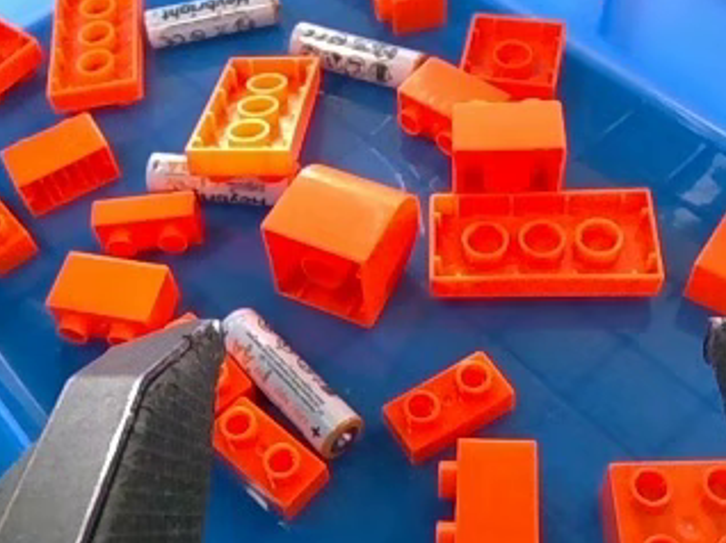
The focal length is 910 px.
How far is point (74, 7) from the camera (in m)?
0.302
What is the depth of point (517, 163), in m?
0.230
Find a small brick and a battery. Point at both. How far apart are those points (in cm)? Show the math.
Small brick: pixel (270, 450), depth ≈ 19.9 cm
Battery: pixel (291, 386), depth ≈ 20.7 cm
Difference in the image plane ≈ 1.4 cm
Depth difference = 20.7 − 19.9 = 0.8 cm
Distance = √(difference in the image plane² + depth difference²) = √(1.4² + 0.8²) = 1.6 cm
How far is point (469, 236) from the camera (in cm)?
22.6
